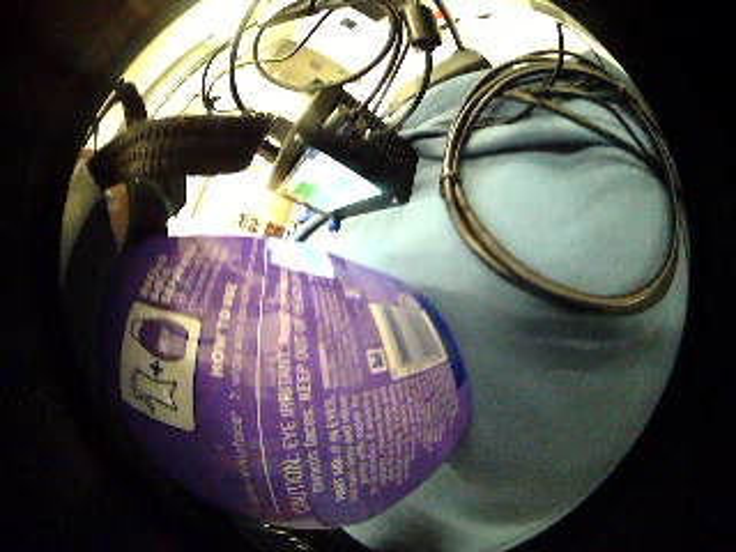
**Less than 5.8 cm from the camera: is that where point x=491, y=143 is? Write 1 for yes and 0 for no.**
0

